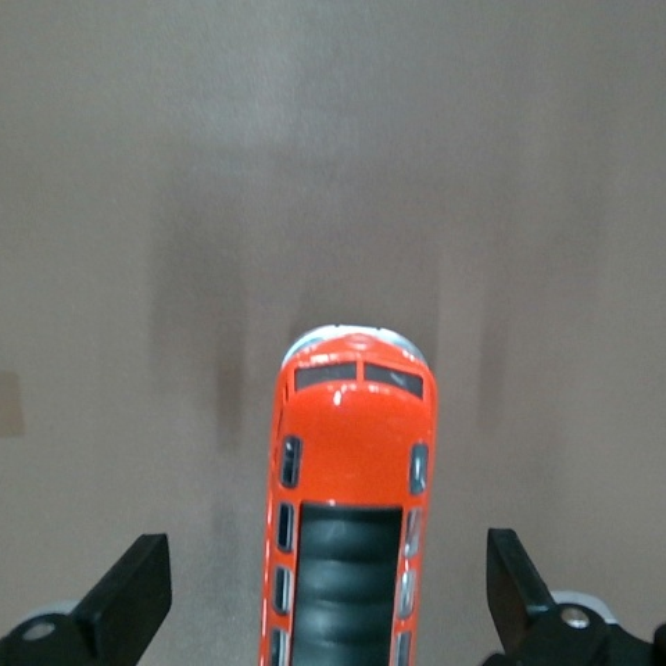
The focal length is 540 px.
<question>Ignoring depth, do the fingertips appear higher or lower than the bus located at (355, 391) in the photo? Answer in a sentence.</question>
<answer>In the photo, the fingertips appear lower than the bus located at (355, 391).</answer>
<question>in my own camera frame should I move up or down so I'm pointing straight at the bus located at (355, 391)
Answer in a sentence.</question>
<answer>Move up in the image.</answer>
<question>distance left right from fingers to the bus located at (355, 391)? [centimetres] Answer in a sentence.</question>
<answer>It's 0.8 cm right.</answer>
